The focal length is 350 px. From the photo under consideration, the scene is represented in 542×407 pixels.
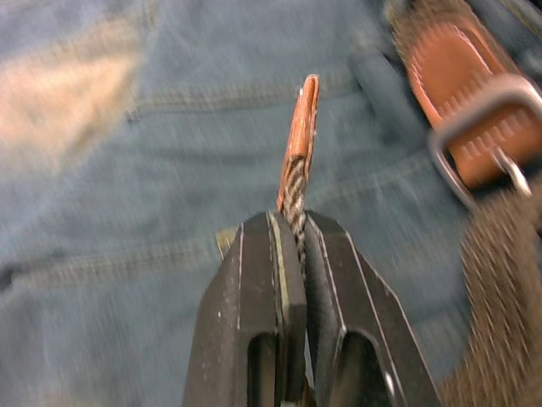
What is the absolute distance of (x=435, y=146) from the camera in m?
0.14

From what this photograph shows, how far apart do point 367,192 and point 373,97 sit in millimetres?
49

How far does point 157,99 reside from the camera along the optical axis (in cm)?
18.0

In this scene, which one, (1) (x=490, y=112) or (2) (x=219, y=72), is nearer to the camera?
(1) (x=490, y=112)

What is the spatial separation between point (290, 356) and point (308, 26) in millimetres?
189

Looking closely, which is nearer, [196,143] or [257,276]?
[257,276]

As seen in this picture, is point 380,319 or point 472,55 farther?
point 472,55

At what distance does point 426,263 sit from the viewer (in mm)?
138

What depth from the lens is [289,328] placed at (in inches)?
2.38

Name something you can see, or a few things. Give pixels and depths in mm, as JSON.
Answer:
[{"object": "buckle", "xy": [482, 124], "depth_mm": 127}]

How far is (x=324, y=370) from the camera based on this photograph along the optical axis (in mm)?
65

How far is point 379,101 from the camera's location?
6.55 inches

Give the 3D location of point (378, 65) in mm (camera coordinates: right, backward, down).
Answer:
(54, -171, -69)

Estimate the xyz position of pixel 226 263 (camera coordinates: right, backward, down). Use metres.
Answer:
(-0.009, -0.071, 0.012)

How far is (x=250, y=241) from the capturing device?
0.240 ft

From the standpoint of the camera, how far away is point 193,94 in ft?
0.60

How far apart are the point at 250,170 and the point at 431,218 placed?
0.275 ft

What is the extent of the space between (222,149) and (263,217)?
9.6 centimetres
